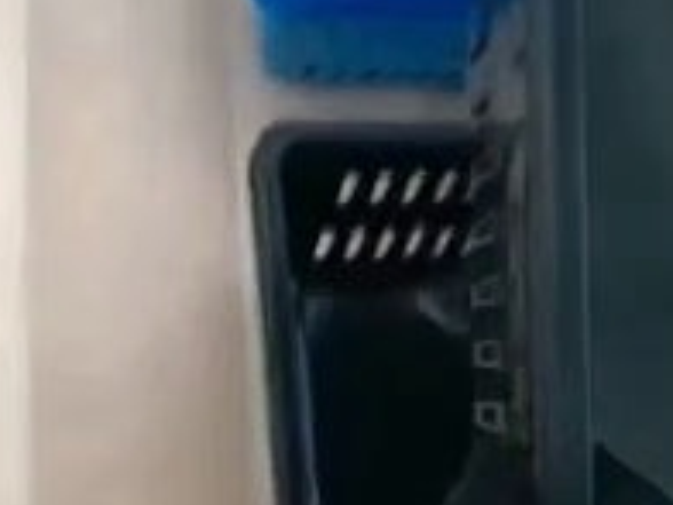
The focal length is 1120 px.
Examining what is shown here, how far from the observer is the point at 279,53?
0.867ft

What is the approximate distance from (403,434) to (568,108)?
0.16 metres

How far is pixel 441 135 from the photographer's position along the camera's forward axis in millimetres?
219

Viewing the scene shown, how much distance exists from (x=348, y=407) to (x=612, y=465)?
0.493 ft

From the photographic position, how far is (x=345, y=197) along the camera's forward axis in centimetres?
22.5

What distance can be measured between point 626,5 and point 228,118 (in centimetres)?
11.8

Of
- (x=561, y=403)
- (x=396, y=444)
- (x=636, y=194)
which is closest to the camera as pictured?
(x=561, y=403)

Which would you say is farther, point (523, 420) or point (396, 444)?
point (396, 444)

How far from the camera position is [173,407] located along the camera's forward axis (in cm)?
24.7

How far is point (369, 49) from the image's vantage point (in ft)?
0.85

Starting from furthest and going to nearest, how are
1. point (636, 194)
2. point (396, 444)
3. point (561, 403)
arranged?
1. point (396, 444)
2. point (636, 194)
3. point (561, 403)

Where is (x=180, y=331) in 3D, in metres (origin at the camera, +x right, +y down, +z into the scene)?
(-0.034, 0.018, 0.253)

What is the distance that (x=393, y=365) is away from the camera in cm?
25.1

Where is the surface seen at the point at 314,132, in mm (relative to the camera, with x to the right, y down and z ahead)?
(-4, -22, 212)

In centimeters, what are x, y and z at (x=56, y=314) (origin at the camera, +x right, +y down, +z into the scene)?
(-6.0, 1.4, 24.9)

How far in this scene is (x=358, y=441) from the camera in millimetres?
244

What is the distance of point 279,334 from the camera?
0.21 metres

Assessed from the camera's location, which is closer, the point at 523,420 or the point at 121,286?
the point at 523,420

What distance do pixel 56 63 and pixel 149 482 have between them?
0.331ft

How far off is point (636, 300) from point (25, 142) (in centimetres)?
15.3

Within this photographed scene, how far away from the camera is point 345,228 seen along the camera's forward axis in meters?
0.23
